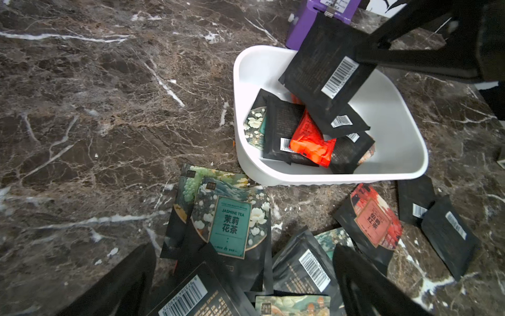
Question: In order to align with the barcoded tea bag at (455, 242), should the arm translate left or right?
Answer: Right.

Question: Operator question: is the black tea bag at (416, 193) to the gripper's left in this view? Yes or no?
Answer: No.

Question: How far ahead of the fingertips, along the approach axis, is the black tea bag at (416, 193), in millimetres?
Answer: About 152 millimetres.

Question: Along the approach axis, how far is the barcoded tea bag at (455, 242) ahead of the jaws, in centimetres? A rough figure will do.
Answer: About 11 centimetres.

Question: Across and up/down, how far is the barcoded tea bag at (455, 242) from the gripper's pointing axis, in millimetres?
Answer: Right 295 millimetres, down 132 millimetres.

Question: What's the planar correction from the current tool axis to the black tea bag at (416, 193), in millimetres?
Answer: Right 257 millimetres, down 85 millimetres.

